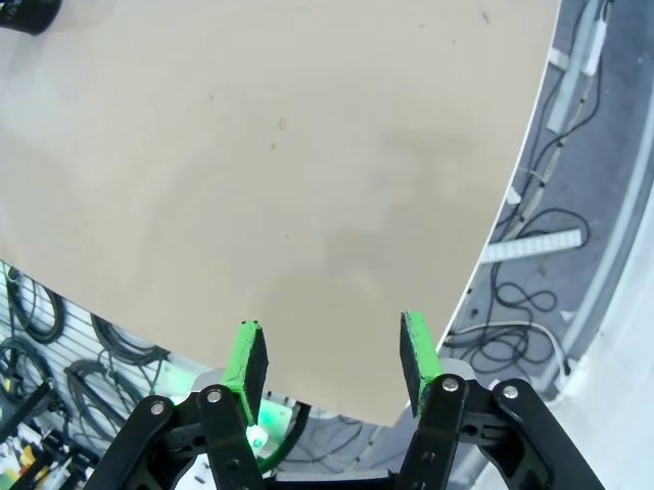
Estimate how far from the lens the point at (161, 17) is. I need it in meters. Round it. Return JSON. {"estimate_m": 0.31}
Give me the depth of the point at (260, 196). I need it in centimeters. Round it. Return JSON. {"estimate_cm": 35}
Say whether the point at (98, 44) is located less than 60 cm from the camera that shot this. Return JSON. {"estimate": true}
